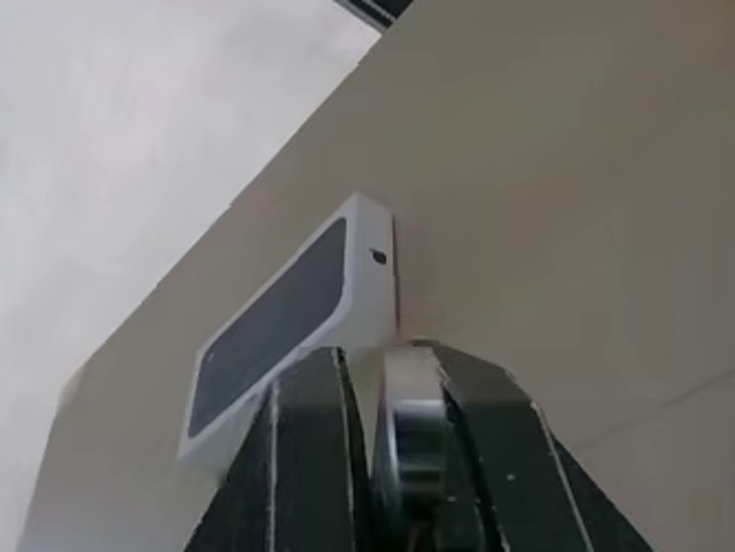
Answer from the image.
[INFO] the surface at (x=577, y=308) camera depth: 34.5 cm
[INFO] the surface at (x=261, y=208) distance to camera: 68.2 cm
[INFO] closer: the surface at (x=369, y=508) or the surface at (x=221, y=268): The surface at (x=369, y=508)
